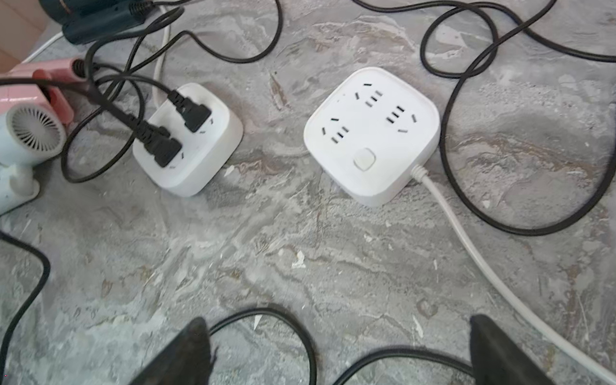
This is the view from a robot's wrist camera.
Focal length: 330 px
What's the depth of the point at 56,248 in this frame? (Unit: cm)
39.9 cm
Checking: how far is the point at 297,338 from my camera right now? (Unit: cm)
26.7 cm
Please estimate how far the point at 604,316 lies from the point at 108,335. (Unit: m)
0.393 m
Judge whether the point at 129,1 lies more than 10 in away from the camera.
Yes
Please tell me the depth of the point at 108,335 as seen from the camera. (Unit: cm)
33.4 cm
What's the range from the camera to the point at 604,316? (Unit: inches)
7.7 in
